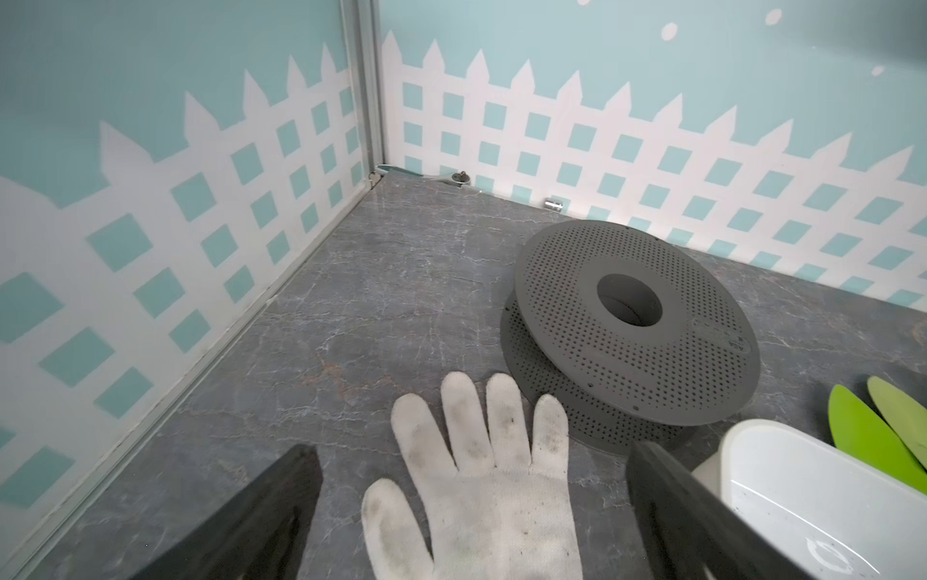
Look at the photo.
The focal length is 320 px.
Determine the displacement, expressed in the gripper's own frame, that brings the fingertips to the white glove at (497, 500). The hand-frame displacement from the fingertips to the white glove at (497, 500) is 20mm right, 132mm down and 68mm forward.
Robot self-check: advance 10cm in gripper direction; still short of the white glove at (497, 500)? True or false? false
